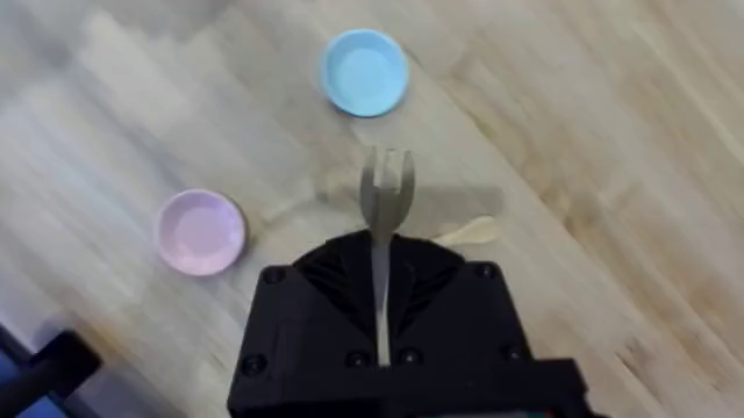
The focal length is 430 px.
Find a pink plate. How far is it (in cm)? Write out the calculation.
Pixel: (200, 228)
Edges: (156, 232), (244, 232)
Apparent size = 244 - 156 = 88 px
Actual size: about 7.8 cm
Distance = focal length * actual size / apparent size = 430 * 7.8 / 88 = 38.1 cm
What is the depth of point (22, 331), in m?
0.387
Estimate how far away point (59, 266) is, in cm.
38.7
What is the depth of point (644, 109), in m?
0.423
